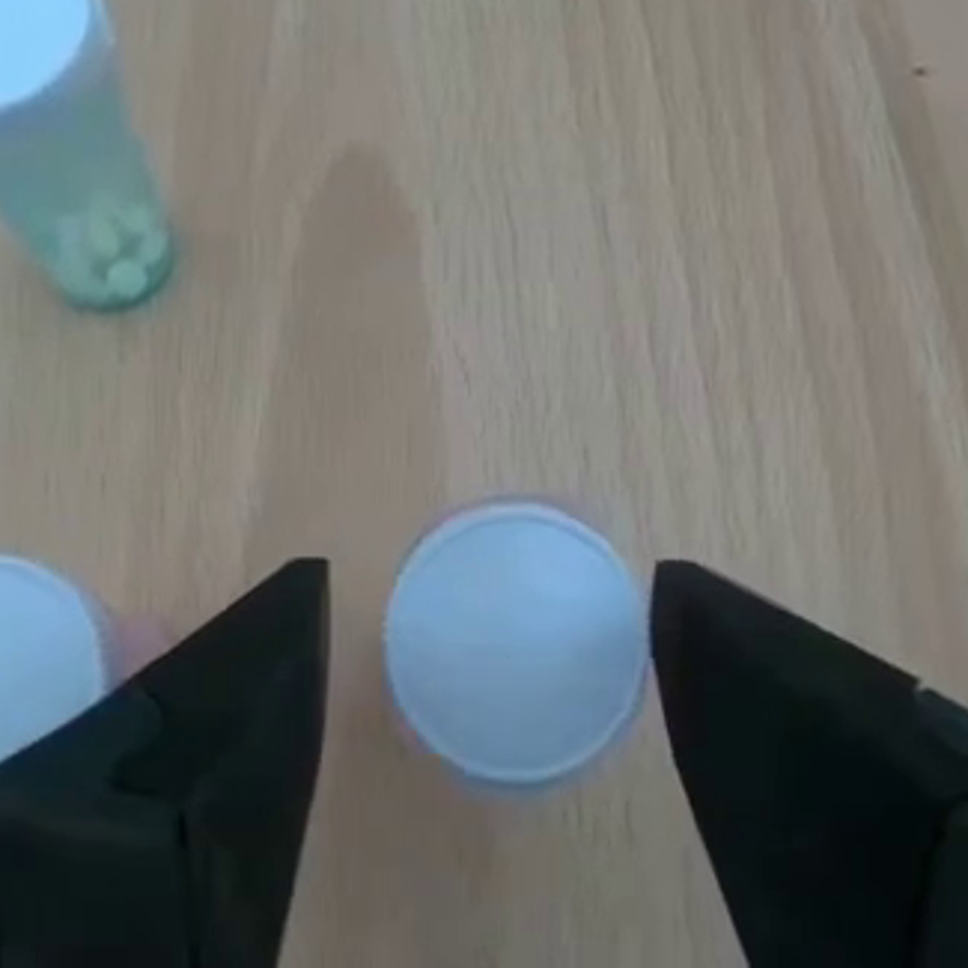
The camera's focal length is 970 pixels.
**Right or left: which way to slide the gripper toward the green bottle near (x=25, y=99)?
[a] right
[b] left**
b

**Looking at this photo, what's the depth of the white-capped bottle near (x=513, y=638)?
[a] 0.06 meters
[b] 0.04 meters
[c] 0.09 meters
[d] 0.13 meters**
c

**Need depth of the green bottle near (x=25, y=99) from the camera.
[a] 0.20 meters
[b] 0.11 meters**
b

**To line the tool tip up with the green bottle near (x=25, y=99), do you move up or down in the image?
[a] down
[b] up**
b

